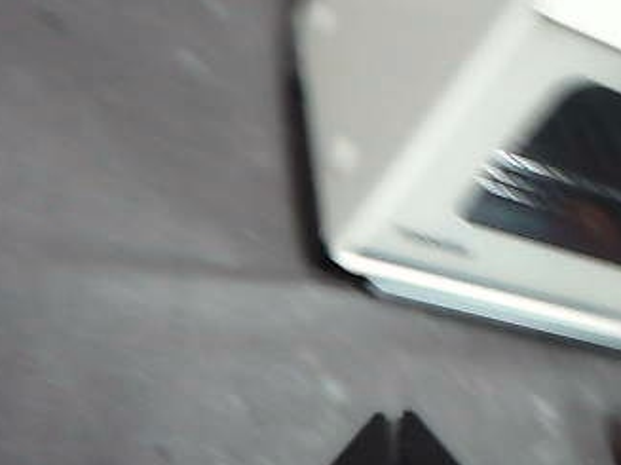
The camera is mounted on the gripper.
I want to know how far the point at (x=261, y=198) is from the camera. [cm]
About 45.2cm from the camera.
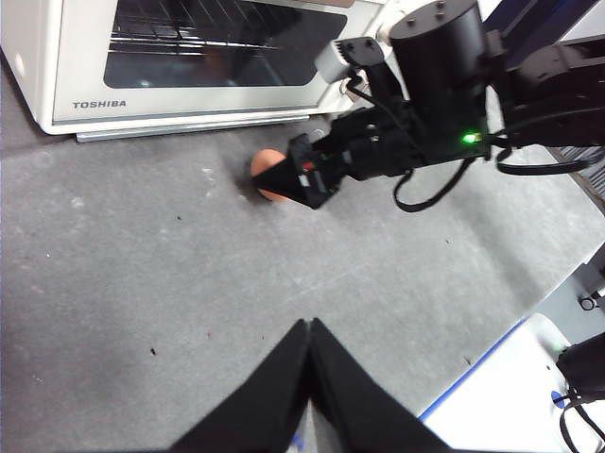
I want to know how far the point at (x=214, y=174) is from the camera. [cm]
About 43.7cm from the camera.
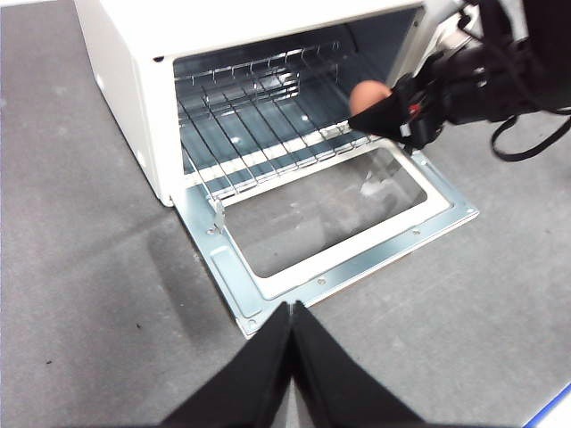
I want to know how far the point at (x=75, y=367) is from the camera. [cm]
About 33.9cm from the camera.
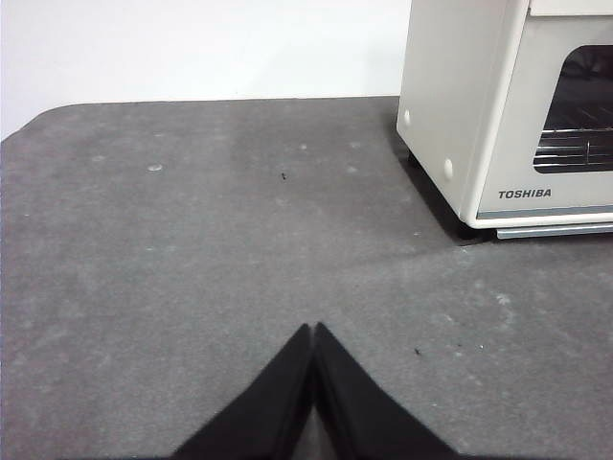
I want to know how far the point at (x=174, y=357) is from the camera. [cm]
About 26.8cm from the camera.
